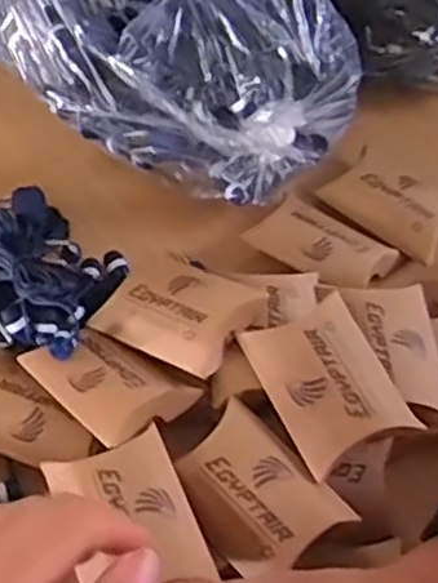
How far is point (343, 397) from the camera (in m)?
0.374
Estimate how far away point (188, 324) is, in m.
0.405
